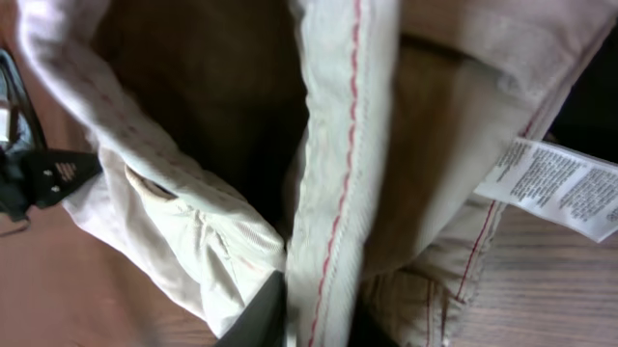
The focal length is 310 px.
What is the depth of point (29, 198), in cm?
35.6
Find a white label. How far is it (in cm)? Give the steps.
Location: (558, 183)
Edge pixels: (543, 217), (570, 150)
Apparent size = √((570 − 543)² + (217 − 150)²) = 72 px
Physical size ≈ 3.3 cm
Depth = focal length × physical size ÷ apparent size = 310 × 3.3 ÷ 72 = 14.2 cm
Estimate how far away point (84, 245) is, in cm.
62.6
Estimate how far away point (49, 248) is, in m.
0.818
